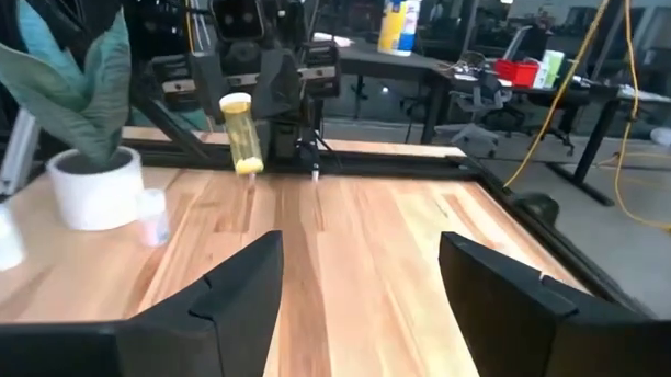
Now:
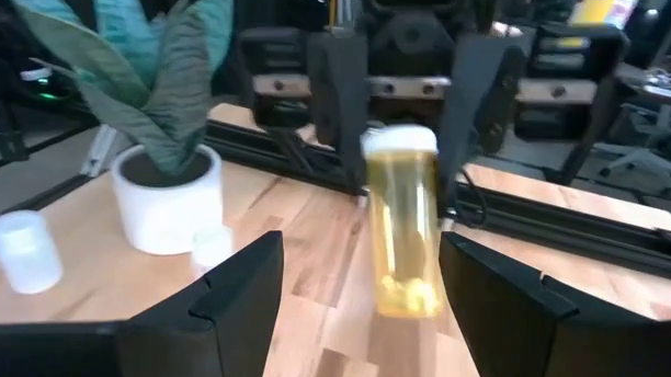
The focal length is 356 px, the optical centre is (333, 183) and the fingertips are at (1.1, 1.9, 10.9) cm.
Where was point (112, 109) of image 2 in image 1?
[57, 116]
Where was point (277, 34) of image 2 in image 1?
[172, 58]
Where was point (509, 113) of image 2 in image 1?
[300, 85]
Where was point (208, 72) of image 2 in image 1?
[128, 82]
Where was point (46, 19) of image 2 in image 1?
[8, 53]
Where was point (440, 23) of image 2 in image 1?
[257, 45]
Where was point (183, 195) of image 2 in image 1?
[115, 178]
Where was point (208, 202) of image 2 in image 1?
[133, 184]
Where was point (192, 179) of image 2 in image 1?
[120, 165]
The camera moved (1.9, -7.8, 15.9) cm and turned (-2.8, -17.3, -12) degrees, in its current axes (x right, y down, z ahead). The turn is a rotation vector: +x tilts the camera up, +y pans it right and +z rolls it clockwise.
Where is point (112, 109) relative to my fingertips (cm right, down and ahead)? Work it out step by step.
Match in image 1: (57, 116)
Lens distortion: small
Without the rotation = (57, 116) rotated by (2.8, 17.3, 12) degrees = (215, 71)
Parallax in x = 215 - 112 = 103 px
Pixels from centre = 215 - 333 = -118 px
Depth = (focal length · move right - pixels from centre · move ahead) / parallax = (356 · 1.9 - (-118) · 15.9) / 103 = (676.4 - (-1876.2)) / 103 = 2552.6 / 103 = 24.8 cm
Right of the camera ≈ -15.6 cm
Down from the camera ≈ -5.2 cm
From the fingertips = (right, down, depth) - fingertips = (-15.6, -5.2, 24.8) - (1.1, 1.9, 10.9) = (-16.7, -7.1, 13.9) cm
Between the fingers? no
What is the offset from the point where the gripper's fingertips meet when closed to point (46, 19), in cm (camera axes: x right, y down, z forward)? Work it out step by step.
Match in image 1: (8, 53)
Lens distortion: small
Without the rotation = (8, 53) rotated by (2.8, 17.3, 12) degrees = (189, 13)
Parallax in x = 189 - 46 = 143 px
Pixels from centre = 189 - 333 = -144 px
Depth = (focal length · move right - pixels from centre · move ahead) / parallax = (356 · 1.9 - (-144) · 15.9) / 143 = (676.4 - (-2289.6)) / 143 = 2966 / 143 = 20.7 cm
Right of the camera ≈ -17.0 cm
Down from the camera ≈ -9.7 cm
From the fingertips = (right, down, depth) - fingertips = (-17.0, -9.7, 20.7) - (1.1, 1.9, 10.9) = (-18.1, -11.6, 9.8) cm
Between the fingers? no
